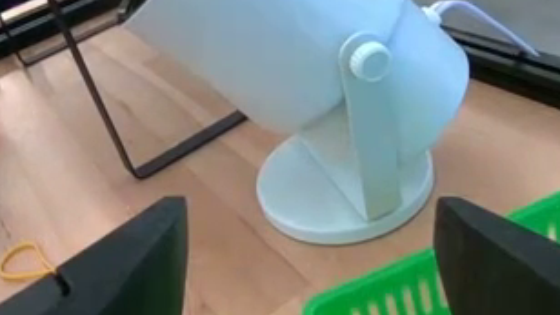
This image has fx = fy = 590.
Input: Can you see whether the spot at pixel (280, 73) or the spot at pixel (108, 192) is farther from the camera?
Output: the spot at pixel (108, 192)
Input: Tell me if the spot at pixel (262, 132) is nearer to the camera than 20 centimetres.
Output: no
Input: Estimate, in the real 3D scene, the distance from the spot at pixel (75, 6) to the spot at pixel (226, 66). No need to be exact. Don't use digits.
Output: fifty-two centimetres
Input: Does the camera see the spot at pixel (226, 66) from a shorter distance than the spot at pixel (75, 6)?
Output: yes
Input: Depth to the spot at pixel (333, 97), please. No need to be exact. Don't use digits.
Output: twenty-six centimetres
Input: I need the actual distance from the spot at pixel (333, 97) to the spot at pixel (108, 192), not the on-screen one. No need to be exact. Don't use digits.
Output: twenty-one centimetres
Input: Now find how far the spot at pixel (380, 70) is from the spot at pixel (280, 73). No need to be exact. Don't use digits.
Output: four centimetres
